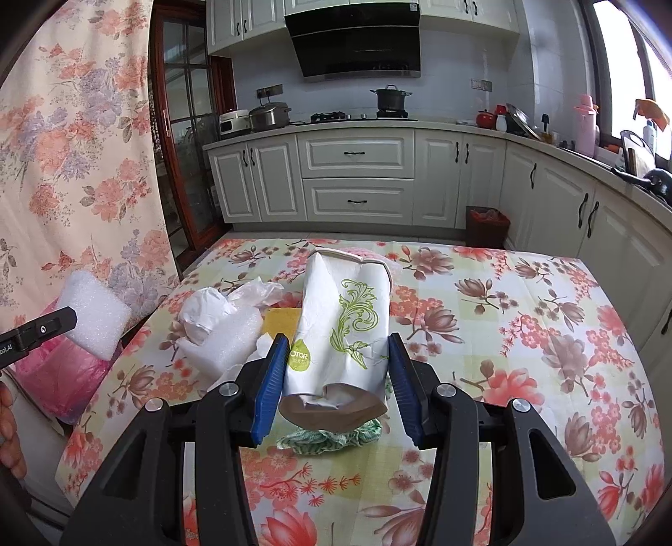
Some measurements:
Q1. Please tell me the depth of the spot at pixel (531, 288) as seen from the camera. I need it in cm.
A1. 33.3 cm

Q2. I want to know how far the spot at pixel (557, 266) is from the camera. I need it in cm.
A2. 37.1 cm

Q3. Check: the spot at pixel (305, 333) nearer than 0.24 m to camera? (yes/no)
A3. yes

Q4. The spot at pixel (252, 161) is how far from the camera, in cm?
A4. 165.6 cm

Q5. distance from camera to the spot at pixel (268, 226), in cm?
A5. 197.6 cm

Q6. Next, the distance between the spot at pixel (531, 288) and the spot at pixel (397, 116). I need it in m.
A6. 1.578 m

